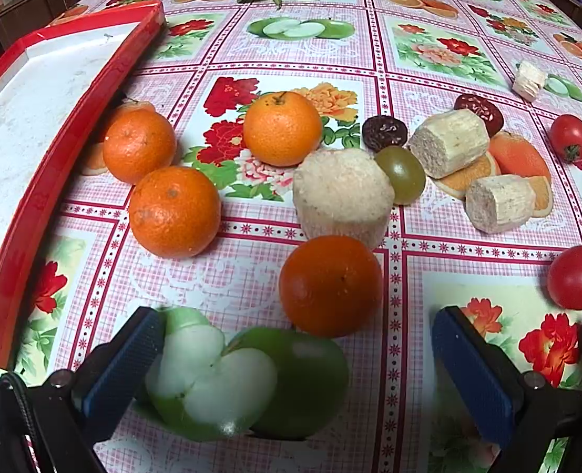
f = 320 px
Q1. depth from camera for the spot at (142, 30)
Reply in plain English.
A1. Roughly 19 cm from the viewpoint.

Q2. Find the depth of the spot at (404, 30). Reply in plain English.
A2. It's roughly 22 cm from the lens.

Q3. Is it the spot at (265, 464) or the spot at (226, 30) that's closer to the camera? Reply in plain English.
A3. The spot at (265, 464) is in front.

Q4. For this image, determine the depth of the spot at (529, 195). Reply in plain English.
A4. Roughly 11 cm.

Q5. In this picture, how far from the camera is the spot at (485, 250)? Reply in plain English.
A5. Somewhere near 13 cm.

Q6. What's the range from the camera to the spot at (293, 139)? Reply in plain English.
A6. Looks like 13 cm.

